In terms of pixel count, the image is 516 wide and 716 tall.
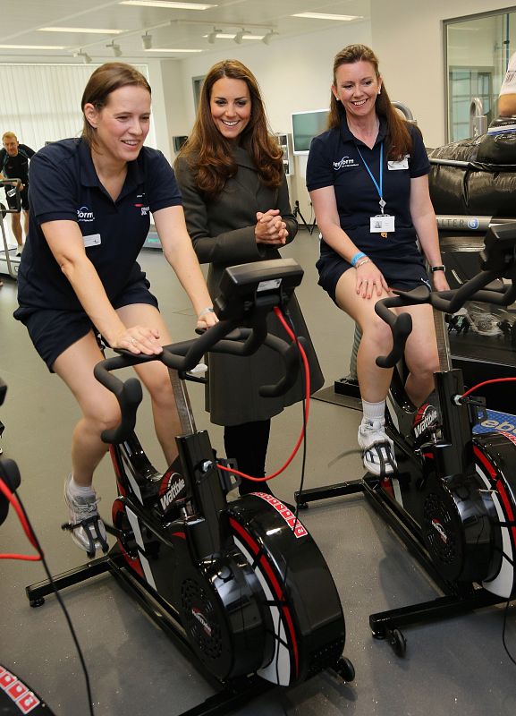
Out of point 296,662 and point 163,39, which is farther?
point 163,39

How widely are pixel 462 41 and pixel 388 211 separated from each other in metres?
6.48

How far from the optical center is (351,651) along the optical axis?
2.04 metres

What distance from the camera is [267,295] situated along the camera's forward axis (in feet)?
4.15

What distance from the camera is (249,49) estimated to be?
14102mm

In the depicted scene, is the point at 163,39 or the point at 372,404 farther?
the point at 163,39

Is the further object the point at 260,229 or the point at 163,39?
the point at 163,39

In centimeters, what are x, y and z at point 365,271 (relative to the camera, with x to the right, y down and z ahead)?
(39, -31, 254)

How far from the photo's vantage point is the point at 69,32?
1170cm

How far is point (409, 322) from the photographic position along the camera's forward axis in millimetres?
1682

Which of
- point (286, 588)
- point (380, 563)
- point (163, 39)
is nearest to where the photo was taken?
point (286, 588)

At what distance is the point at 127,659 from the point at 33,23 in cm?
1091

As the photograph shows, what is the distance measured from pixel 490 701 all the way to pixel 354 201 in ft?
5.74

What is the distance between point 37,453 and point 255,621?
7.50ft

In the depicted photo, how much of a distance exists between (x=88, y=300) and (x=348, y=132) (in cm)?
132

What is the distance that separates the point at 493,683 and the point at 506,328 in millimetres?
2100

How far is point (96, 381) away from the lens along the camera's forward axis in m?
2.10

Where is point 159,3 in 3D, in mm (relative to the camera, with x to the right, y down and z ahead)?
(-1376, -4961, 9820)

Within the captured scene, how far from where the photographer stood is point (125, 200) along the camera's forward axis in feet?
7.13

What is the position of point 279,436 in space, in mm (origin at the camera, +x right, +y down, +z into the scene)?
(111, 406, 3641)

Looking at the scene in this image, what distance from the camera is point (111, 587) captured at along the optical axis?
249cm

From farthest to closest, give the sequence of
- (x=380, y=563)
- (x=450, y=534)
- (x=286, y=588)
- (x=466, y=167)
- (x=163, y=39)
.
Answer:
1. (x=163, y=39)
2. (x=466, y=167)
3. (x=380, y=563)
4. (x=450, y=534)
5. (x=286, y=588)

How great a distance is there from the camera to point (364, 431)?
100.0 inches
